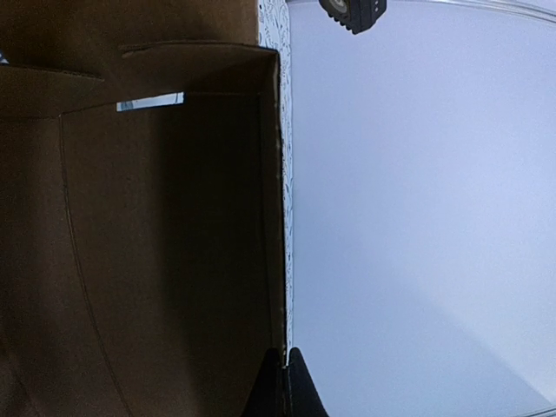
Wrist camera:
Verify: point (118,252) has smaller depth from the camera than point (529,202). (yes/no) Yes
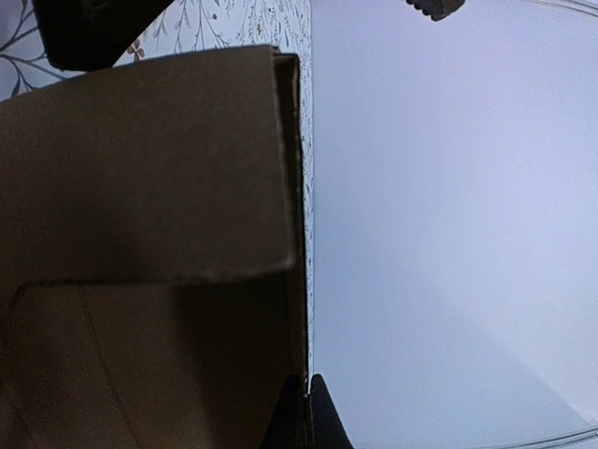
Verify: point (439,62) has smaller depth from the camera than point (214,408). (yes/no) No
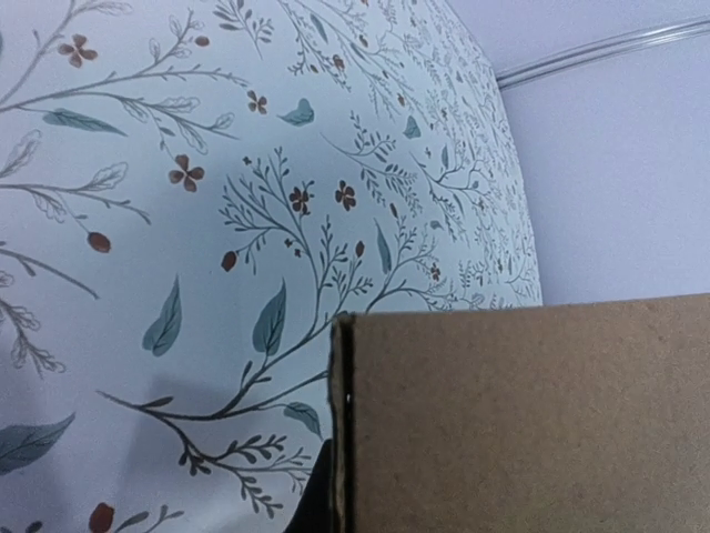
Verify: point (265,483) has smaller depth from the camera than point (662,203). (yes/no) Yes
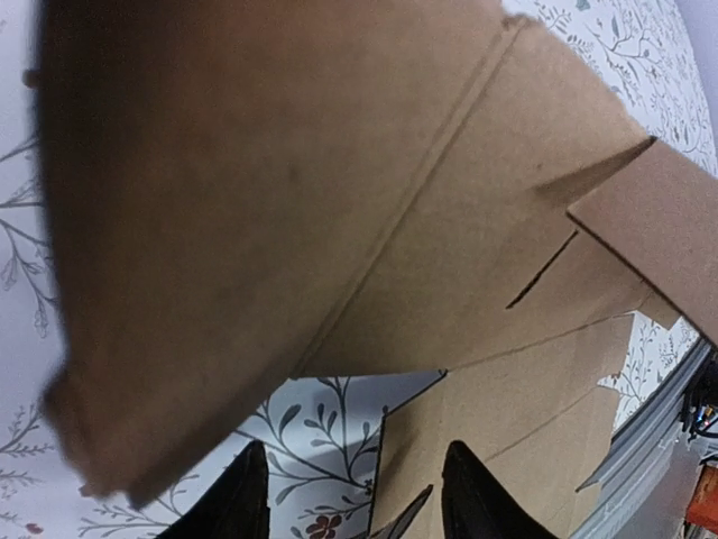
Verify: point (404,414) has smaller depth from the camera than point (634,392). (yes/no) Yes
